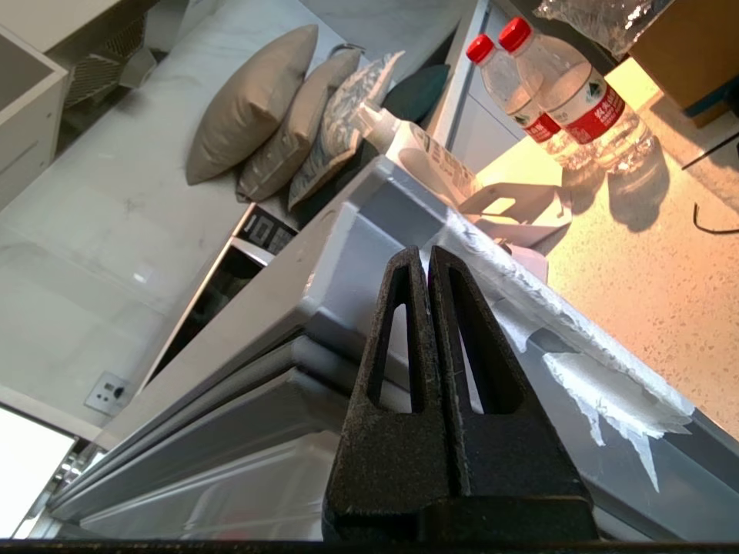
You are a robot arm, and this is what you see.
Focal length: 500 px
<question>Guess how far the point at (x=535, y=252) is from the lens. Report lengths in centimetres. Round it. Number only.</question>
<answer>60</answer>
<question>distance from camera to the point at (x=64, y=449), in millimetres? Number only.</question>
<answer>572</answer>
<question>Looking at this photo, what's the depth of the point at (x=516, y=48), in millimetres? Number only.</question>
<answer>479</answer>
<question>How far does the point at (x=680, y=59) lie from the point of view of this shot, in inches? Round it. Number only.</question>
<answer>17</answer>
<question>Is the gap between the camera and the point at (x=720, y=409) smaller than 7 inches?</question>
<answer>no</answer>
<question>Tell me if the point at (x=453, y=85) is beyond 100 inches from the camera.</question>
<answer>no</answer>
